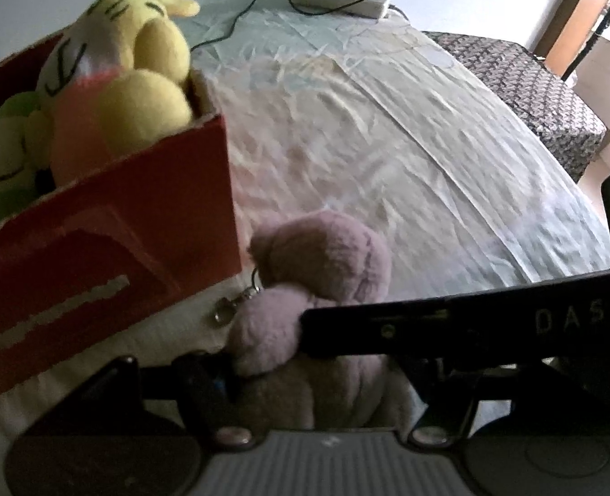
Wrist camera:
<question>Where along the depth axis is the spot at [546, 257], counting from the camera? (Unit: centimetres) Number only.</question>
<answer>25.4</answer>
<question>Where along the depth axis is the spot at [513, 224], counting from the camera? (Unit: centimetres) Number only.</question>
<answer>26.9</answer>
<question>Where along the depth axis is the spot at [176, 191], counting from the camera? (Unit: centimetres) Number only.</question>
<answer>12.9</answer>
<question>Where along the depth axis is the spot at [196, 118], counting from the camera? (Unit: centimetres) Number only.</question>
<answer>11.7</answer>
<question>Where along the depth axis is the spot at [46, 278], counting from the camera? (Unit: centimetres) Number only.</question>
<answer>11.6</answer>
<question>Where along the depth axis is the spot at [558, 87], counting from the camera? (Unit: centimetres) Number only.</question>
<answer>74.8</answer>
